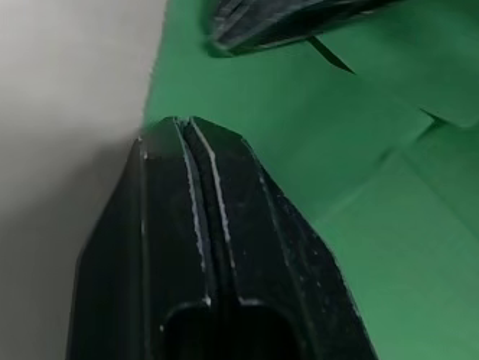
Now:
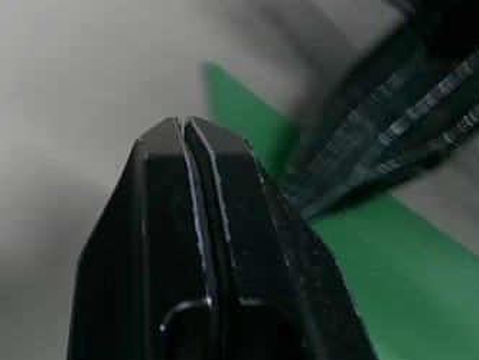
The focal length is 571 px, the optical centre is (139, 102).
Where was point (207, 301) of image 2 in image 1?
on the gripper
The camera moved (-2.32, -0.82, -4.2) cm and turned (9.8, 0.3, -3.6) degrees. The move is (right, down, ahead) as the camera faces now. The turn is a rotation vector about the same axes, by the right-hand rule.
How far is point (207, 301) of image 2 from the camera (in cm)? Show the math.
Same point in image 1: it moves with the camera, so can't triangulate
Depth ≈ 5.8 cm
